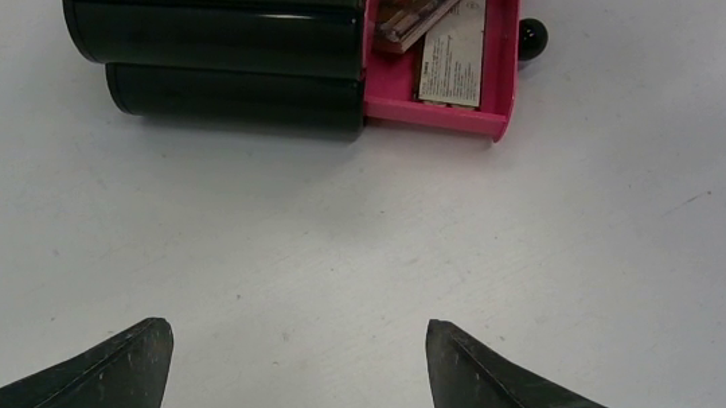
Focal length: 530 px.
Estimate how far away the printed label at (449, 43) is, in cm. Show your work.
Actual size ≈ 4.4 cm
Edges: (425, 42), (482, 46)
Size in pixels = √((482 − 425)² + (46 − 42)²) = 57 px
Distance from the camera = focal length × actual size ÷ size in pixels = 530 × 4.4 ÷ 57 = 40.9 cm
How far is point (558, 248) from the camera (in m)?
0.362
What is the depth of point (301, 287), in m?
0.372
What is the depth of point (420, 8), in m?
0.397
